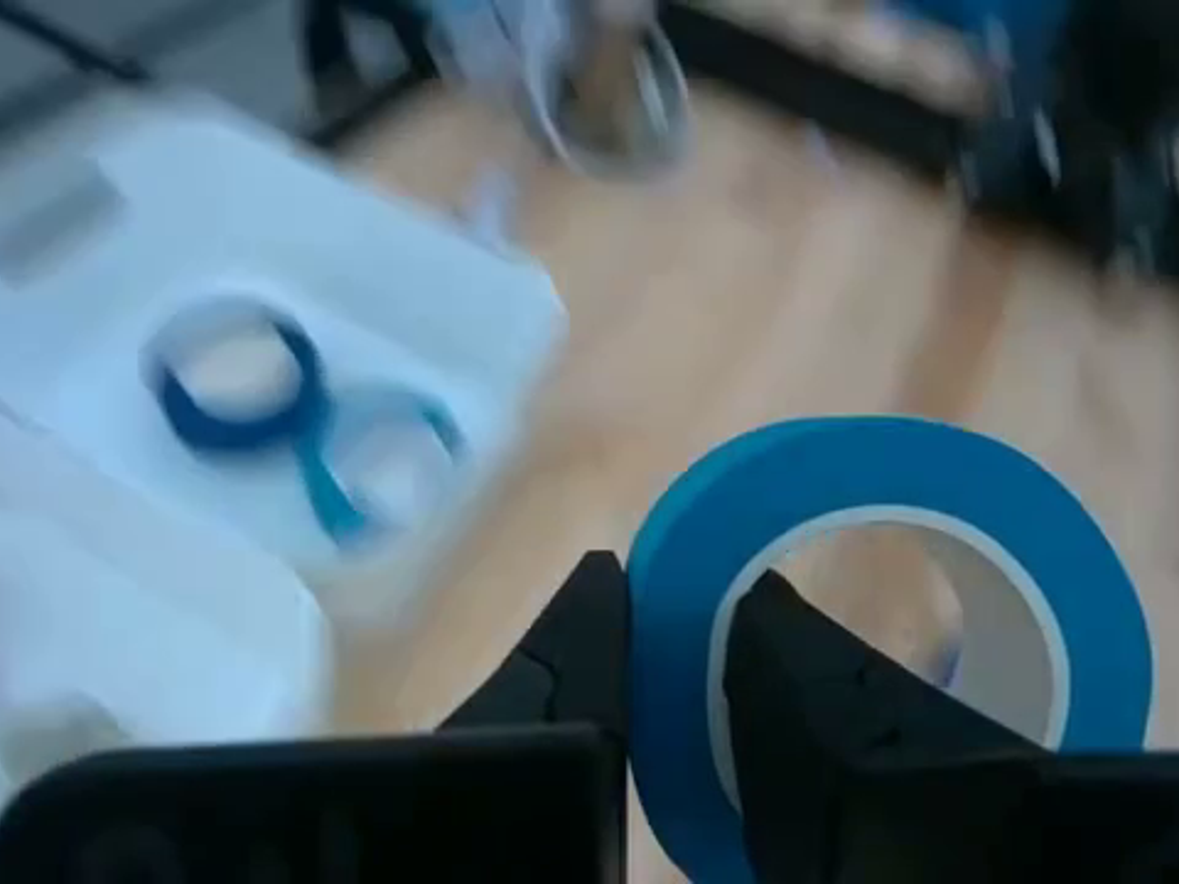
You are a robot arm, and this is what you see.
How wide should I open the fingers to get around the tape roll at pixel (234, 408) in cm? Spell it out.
Six centimetres
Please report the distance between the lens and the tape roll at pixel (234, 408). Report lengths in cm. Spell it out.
Thirty centimetres
